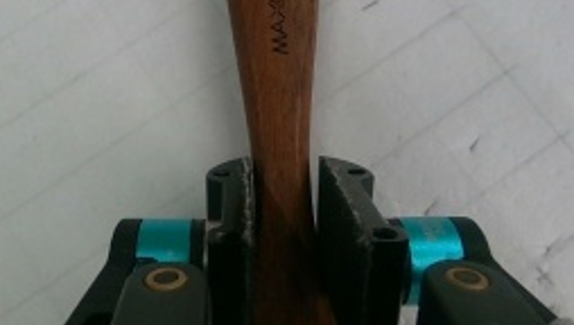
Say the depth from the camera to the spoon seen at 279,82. ~3.6 inches
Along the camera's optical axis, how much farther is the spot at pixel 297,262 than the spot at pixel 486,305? ~1.0 inches
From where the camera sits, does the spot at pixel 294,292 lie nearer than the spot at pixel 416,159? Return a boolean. True
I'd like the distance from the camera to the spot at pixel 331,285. ~3.4 inches
